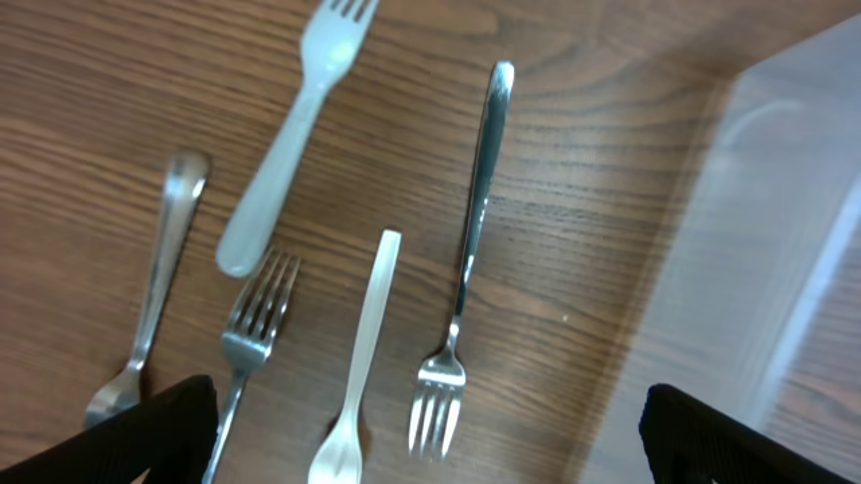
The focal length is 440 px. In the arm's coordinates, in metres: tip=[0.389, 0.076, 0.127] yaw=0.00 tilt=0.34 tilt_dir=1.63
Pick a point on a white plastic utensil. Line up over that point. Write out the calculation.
White plastic utensil: pixel (337, 28)
Going straight down, the gripper lands at: (435, 281)
Error right in the picture ≈ -0.048 m
Error up in the picture ≈ 0.120 m
Picture right, in the arm's axes = (cos(yaw), sin(yaw)) = (cos(0.00), sin(0.00)) = (1.000, 0.000)
Picture up, in the arm's axes = (-sin(yaw), cos(yaw)) = (0.000, 1.000)
Move = error right × picture right + error up × picture up = -0.048 × (1.000, 0.000) + 0.120 × (0.000, 1.000) = (-0.048, 0.120) m
New position = tip + move = (0.389, 0.076) + (-0.048, 0.120) = (0.341, 0.196) m
Distance to move = √((-0.048)² + 0.120²) = 0.129 m
Lined up before moving (within 0.02 m)? 0.129 ≥ 0.02, so no
